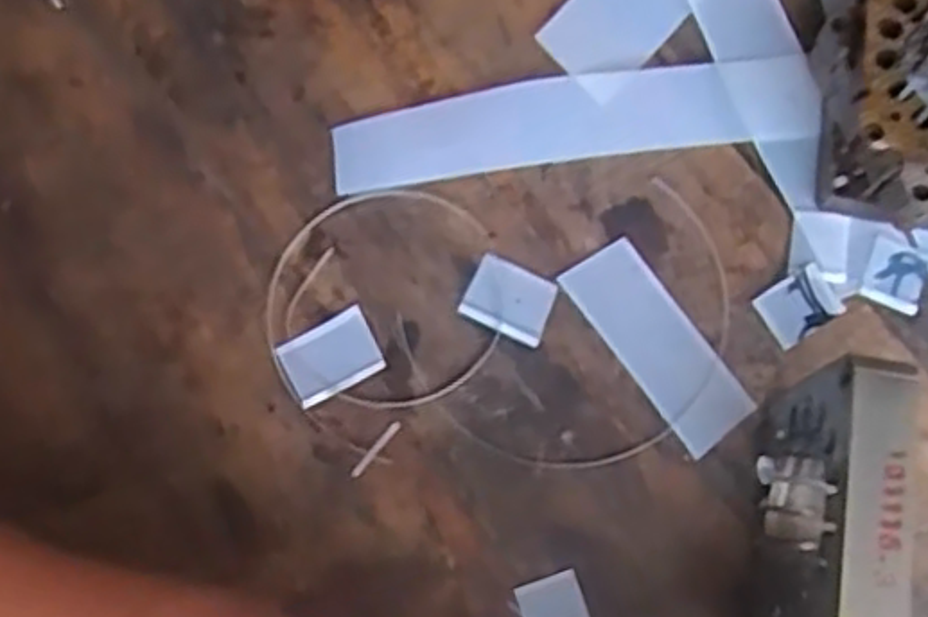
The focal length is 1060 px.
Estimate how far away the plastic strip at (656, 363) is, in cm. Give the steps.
Edges: (586, 258), (726, 437)
Real size ≈ 7.1 cm
Size in pixels = √((726 − 586)² + (437 − 258)²) = 227 px
Distance from the camera = focal length × real size ÷ size in pixels = 1060 × 7.1 ÷ 227 = 33.2 cm
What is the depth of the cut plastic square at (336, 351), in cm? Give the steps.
Edges: (285, 382), (374, 334)
Real size ≈ 3.1 cm
Size in pixels = √((374 − 285)² + (382 − 334)²) = 101 px
Distance from the camera = focal length × real size ÷ size in pixels = 1060 × 3.1 ÷ 101 = 32.5 cm
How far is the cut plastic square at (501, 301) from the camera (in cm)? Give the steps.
Edges: (469, 282), (548, 320)
Real size ≈ 2.7 cm
Size in pixels = √((548 − 469)² + (320 − 282)²) = 88 px
Distance from the camera = focal length × real size ÷ size in pixels = 1060 × 2.7 ÷ 88 = 32.5 cm
